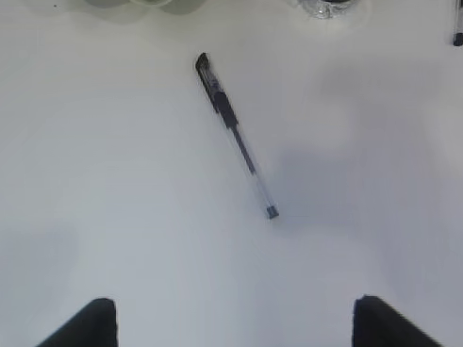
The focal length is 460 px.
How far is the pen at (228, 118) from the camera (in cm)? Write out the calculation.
True size ≈ 14.8 cm
Opposite edges: (198, 57), (276, 216)
Size in pixels = sqrt((276 - 198)^2 + (216 - 57)^2) = 177 px
Depth = focal length * true size / size in pixels = 460 * 14.8 / 177 = 38.5 cm
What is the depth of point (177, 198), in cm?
36.9
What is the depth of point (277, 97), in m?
0.392
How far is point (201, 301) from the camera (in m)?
0.354
